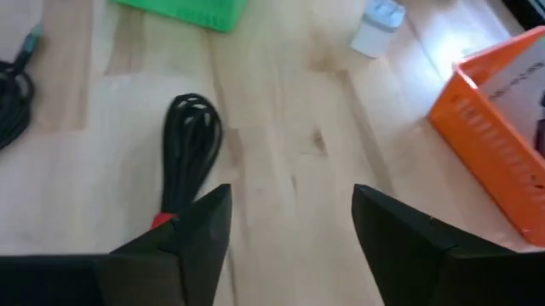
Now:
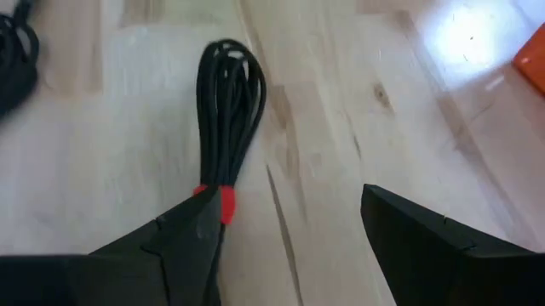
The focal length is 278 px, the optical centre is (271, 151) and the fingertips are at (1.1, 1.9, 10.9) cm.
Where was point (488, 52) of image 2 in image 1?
[408, 107]
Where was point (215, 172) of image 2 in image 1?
[172, 202]
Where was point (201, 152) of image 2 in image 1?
[164, 185]
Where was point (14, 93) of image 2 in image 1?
[10, 129]
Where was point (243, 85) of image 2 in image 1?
[203, 129]
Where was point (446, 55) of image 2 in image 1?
[375, 109]
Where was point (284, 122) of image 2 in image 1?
[236, 161]
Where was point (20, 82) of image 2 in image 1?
[16, 120]
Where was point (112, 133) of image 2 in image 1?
[91, 165]
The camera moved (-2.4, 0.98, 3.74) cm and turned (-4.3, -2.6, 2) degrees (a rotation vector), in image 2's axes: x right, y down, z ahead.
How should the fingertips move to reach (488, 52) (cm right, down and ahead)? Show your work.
In image 1: (408, 107)
Lens distortion: small
Without the rotation = (408, 107) rotated by (4.3, 2.6, -2) degrees = (424, 79)
Shift in x = 424 - 488 = -64 px
Pixels from centre = 424 - 271 = 153 px
Depth = (focal length · move right - pixels from centre · move ahead) / shift = (278 · (-2.4) - 153 · 3.74) / (-64) = (-667.2 - 572.22) / (-64) = -1239.42 / (-64) = 19.4 cm
Right of the camera ≈ 15.4 cm
Down from the camera ≈ -7.0 cm
Offset = (right, down, depth) - fingertips = (15.4, -7.0, 19.4) - (1.1, 1.9, 10.9) = (14.3, -8.9, 8.5) cm
Would the fingertips close on that exact spot? no
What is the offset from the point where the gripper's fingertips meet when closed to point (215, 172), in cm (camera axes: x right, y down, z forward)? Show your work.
In image 1: (172, 202)
Lens distortion: small
Without the rotation = (172, 202) rotated by (4.3, 2.6, -2) degrees = (188, 183)
Shift in x = 188 - 215 = -27 px
Pixels from centre = 188 - 271 = -83 px
Depth = (focal length · move right - pixels from centre · move ahead) / shift = (278 · (-2.4) - (-83) · 3.74) / (-27) = (-667.2 - (-310.42)) / (-27) = -356.78 / (-27) = 13.2 cm
Right of the camera = (x - centre x) · depth / focal length = (215 - 271) · 13.2 / 278 = -2.7 cm
Down from the camera = (y - centre y) · depth / focal length = (172 - 151) · 13.2 / 278 = 1.0 cm
Offset = (right, down, depth) - fingertips = (-2.7, 1.0, 13.2) - (1.1, 1.9, 10.9) = (-3.8, -0.9, 2.3) cm
Would the fingertips close on that exact spot? no
